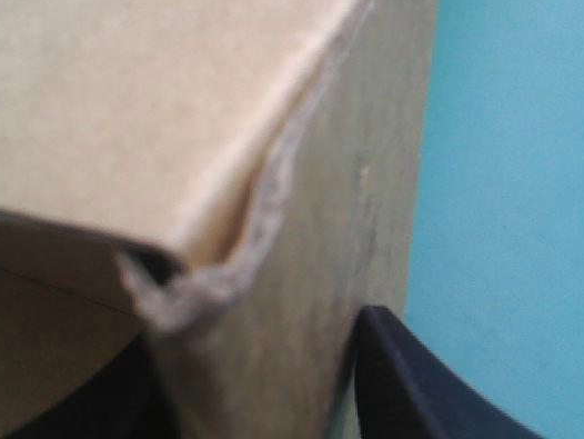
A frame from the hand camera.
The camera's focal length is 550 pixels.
Point (197, 360) appears at a camera distance of 0.063 meters.
From the viewpoint of this photo, point (188, 415) is 0.071 meters away.
Of point (537, 372) and point (109, 419), nearest the camera position is point (109, 419).
